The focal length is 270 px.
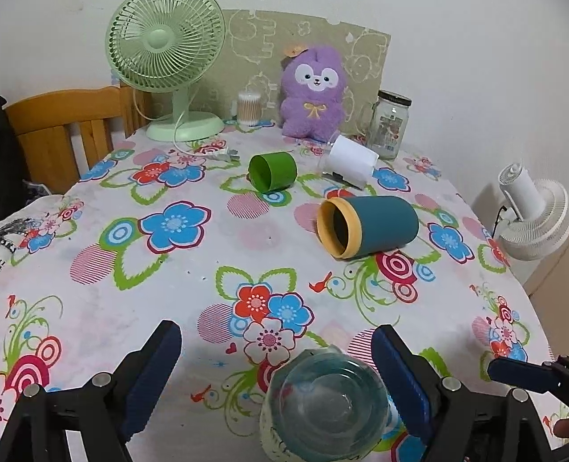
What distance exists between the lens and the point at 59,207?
0.298 m

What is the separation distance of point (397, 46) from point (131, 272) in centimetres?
69.4

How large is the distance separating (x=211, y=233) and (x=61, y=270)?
0.585ft

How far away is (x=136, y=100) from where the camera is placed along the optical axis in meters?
0.544

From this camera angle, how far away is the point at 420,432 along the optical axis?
5.9 cm

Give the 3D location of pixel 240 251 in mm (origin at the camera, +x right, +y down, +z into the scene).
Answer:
(-44, 21, 276)

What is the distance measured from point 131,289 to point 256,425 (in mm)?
162

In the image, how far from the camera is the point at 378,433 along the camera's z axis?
0.096 metres

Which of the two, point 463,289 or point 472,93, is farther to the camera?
point 472,93

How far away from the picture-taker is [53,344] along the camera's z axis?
156 millimetres

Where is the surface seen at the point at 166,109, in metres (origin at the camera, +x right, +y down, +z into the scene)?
(-0.298, -0.317, 0.606)

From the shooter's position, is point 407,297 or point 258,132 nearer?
point 407,297

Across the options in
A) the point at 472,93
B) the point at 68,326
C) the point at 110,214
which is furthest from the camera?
the point at 472,93

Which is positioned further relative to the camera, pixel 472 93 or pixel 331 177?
pixel 472 93

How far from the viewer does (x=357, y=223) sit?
0.252m

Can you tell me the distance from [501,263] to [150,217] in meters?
0.502

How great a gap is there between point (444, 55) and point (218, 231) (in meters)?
0.685

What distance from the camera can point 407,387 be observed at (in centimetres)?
7.4

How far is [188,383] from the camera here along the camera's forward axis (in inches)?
6.45

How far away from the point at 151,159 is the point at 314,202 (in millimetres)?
290

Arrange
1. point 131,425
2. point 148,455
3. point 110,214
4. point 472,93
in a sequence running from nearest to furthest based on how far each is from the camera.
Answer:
point 131,425
point 148,455
point 110,214
point 472,93

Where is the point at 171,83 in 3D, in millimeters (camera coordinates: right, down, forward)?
(-199, -269, 411)

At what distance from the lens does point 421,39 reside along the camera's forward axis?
0.482m
